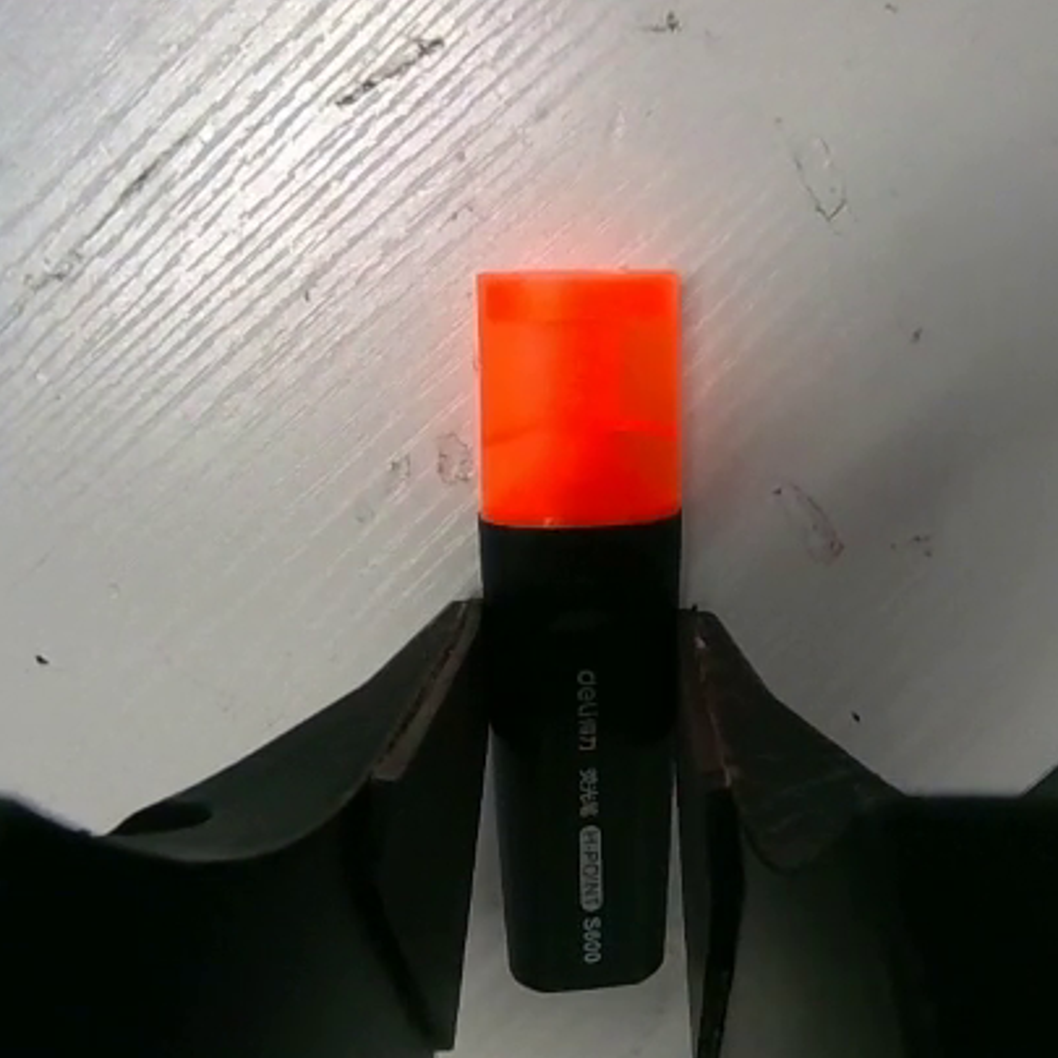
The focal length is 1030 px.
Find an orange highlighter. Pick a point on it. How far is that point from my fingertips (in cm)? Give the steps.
Where the fingertips would meet: pixel (583, 629), depth: about 14.9 cm
Orange highlighter: pixel (578, 348), depth: about 12.6 cm
Forward = object depth - fingertip depth = 12.6 - 14.9 = -2.3 cm
Right of the fingertips: about 0.0 cm
Down from the fingertips: about -3.7 cm
Straight-line distance = sqrt(forward^2 + right^2 + down^2) = sqrt((-2.3)^2 + 0.0^2 + (-3.7)^2) = 4.4 cm
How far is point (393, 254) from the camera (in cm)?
13.9
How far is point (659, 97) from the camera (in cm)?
13.6
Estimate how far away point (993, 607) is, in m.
0.155
